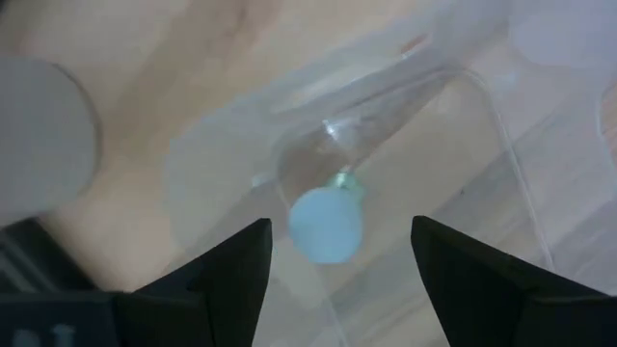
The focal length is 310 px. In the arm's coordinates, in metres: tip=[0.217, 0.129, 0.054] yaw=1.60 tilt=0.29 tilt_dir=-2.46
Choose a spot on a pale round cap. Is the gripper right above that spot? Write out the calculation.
Pale round cap: pixel (326, 228)
Spot straight below the gripper: (340, 230)
Offset right in the picture ≈ -0.004 m
Offset up in the picture ≈ 0.002 m
Picture right, in the arm's axes = (cos(yaw), sin(yaw)) = (cos(1.60), sin(1.60)) = (-0.029, 1.000)
Picture up, in the arm's axes = (-sin(yaw), cos(yaw)) = (-1.000, -0.029)
Move = offset right × picture right + offset up × picture up = -0.004 × (-0.029, 1.000) + 0.002 × (-1.000, -0.029) = (-0.002, -0.004) m
New position = tip + move = (0.217, 0.129) + (-0.002, -0.004) = (0.215, 0.125) m
Length of the move = √((-0.002)² + (-0.004)²) = 0.004 m
Lined up (within 0.02 m)? 0.004 < 0.02, so yes
